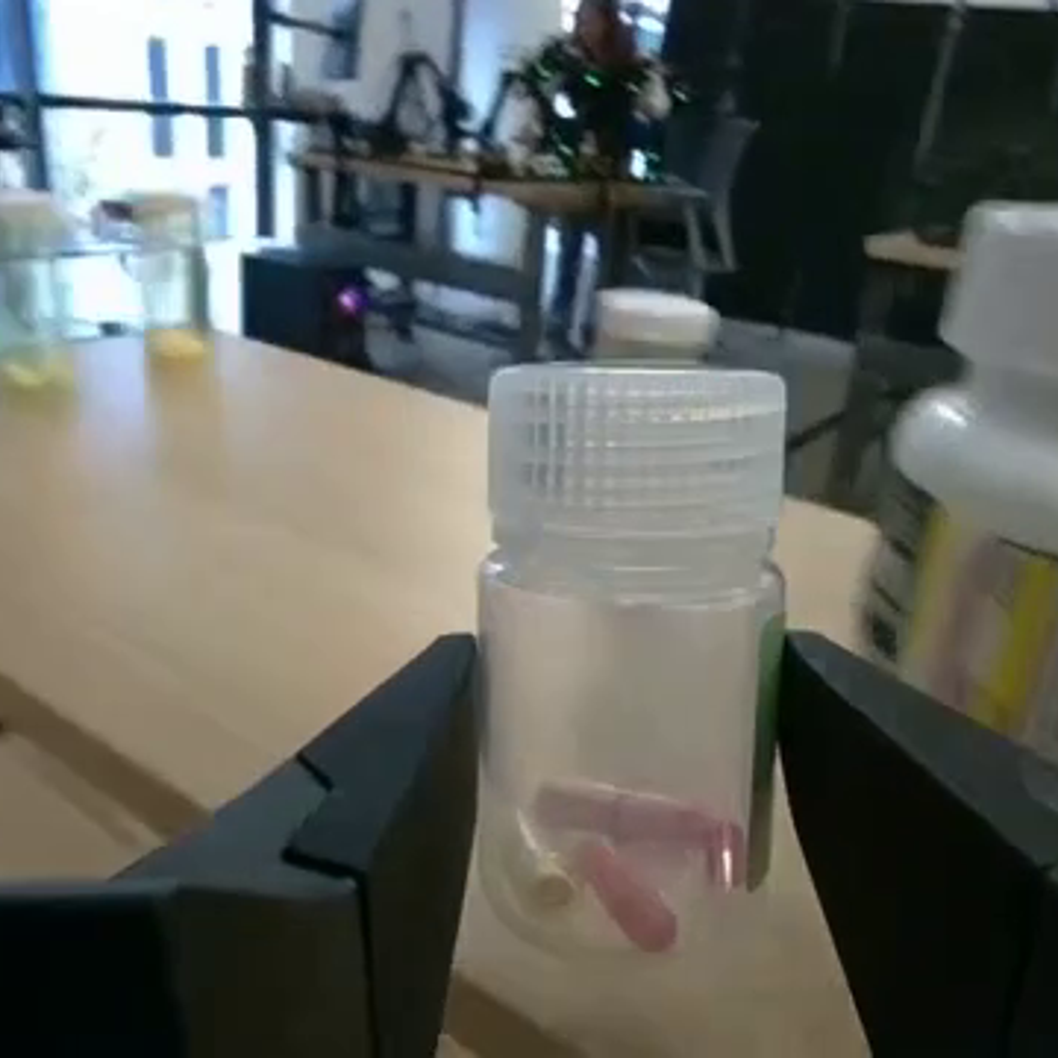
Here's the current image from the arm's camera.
Operator: What's the depth of the small white-capped bottle at (636, 451) in this frame, in inches? Round it.
Robot: around 4 in
Operator: Width of the small white-capped bottle at (636, 451) greater than 3 in? (Y/N)
Robot: N
